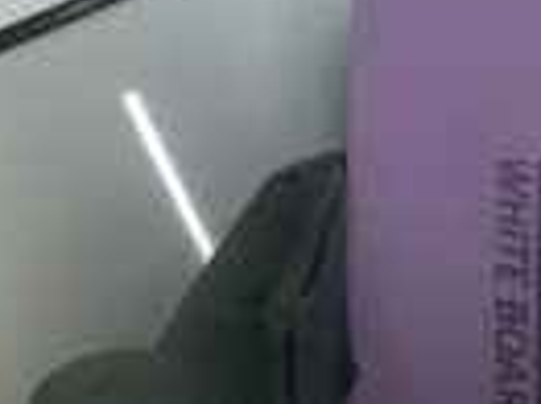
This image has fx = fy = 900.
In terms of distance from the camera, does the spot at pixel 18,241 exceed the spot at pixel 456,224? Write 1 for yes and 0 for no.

1

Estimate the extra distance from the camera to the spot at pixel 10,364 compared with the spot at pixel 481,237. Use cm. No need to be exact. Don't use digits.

Four centimetres

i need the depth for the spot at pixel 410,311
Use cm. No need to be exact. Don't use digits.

Nine centimetres

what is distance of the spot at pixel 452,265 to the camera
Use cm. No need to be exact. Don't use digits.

Eight centimetres

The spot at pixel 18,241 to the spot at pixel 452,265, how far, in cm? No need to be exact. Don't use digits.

Seven centimetres

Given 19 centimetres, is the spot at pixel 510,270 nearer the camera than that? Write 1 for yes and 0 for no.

1

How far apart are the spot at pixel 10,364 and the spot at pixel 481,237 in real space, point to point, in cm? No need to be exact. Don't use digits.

Seven centimetres

